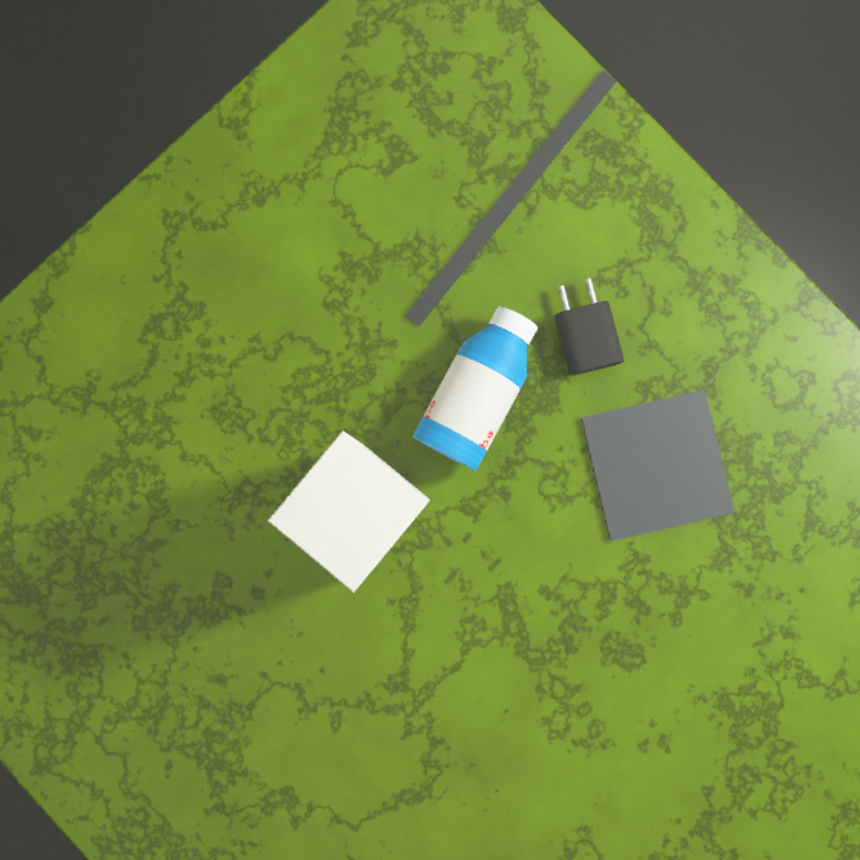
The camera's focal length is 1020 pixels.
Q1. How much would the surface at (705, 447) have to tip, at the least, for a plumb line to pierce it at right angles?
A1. approx. 0°

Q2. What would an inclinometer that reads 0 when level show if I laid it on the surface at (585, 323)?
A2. approx. 0°

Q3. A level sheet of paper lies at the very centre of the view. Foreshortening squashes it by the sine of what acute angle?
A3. approx. 86°

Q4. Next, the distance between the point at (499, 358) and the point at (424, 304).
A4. approx. 79 mm

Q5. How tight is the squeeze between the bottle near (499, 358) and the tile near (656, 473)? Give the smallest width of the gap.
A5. approx. 49 mm

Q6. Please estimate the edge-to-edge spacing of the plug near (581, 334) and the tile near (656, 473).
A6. approx. 29 mm

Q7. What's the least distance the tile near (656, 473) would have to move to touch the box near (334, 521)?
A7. approx. 113 mm

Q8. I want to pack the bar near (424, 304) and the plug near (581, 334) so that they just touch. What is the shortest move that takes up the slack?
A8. approx. 59 mm

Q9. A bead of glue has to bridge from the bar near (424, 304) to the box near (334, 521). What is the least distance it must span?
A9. approx. 90 mm

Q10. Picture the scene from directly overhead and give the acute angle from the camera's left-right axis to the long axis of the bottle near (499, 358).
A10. approx. 62°

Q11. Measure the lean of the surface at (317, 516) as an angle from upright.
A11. approx. 90°

